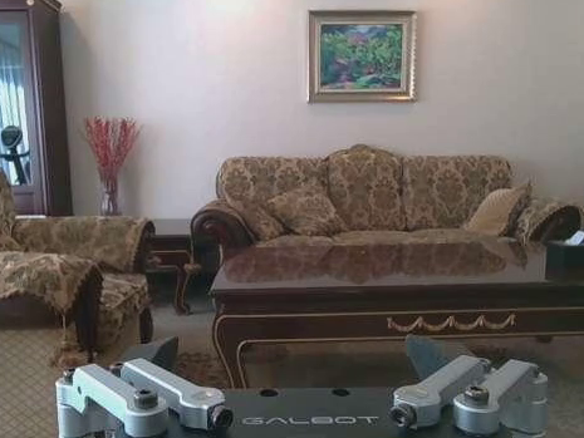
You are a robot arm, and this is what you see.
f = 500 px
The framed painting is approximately 76.4 centimeters in width.
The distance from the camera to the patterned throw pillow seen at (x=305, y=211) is 319.9 centimeters.
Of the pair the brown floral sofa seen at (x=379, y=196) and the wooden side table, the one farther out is the brown floral sofa.
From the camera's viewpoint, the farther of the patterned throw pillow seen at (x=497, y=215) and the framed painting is the framed painting.
